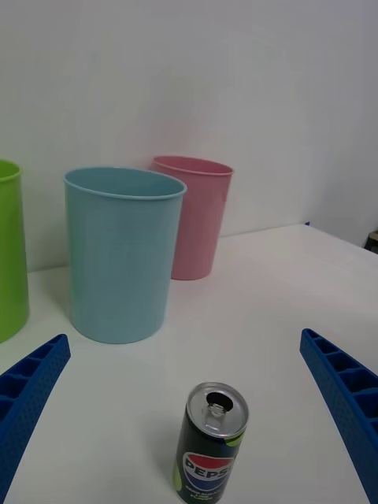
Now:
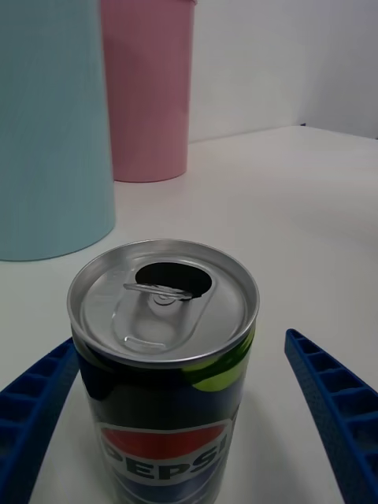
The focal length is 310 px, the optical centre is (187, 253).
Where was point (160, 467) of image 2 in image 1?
[208, 471]
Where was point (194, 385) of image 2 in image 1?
[226, 443]
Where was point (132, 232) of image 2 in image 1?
[176, 327]
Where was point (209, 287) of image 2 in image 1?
[232, 407]
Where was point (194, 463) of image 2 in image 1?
[219, 472]
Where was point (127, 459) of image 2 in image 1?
[196, 467]
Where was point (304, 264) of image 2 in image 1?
[284, 367]
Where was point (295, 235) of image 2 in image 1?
[282, 343]
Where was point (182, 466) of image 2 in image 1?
[215, 473]
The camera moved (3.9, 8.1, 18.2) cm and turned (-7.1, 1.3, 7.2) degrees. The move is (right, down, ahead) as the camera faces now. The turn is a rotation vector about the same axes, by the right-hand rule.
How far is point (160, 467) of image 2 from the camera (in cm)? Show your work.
Match in image 1: (208, 471)
Lens distortion: small
With the camera's turn undone = (208, 471) rotated by (7.1, -1.3, -7.2) degrees = (223, 414)
Disparity in x = 223 - 160 = 63 px
Pixels from centre = 223 - 187 = 36 px
Depth = (focal length * move right - pixels from centre * move ahead) / disparity = (310 * 3.9 - 36 * 18.2) / 63 = (1209 - 655.2) / 63 = 553.8 / 63 = 8.8 cm
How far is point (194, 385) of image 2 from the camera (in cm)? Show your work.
Match in image 1: (226, 443)
Lens distortion: small
With the camera's turn undone = (226, 443) rotated by (7.1, -1.3, -7.2) degrees = (236, 388)
Disparity in x = 236 - 194 = 42 px
Pixels from centre = 236 - 187 = 49 px
Depth = (focal length * move right - pixels from centre * move ahead) / disparity = (310 * 3.9 - 49 * 18.2) / 42 = (1209 - 891.8) / 42 = 317.2 / 42 = 7.6 cm
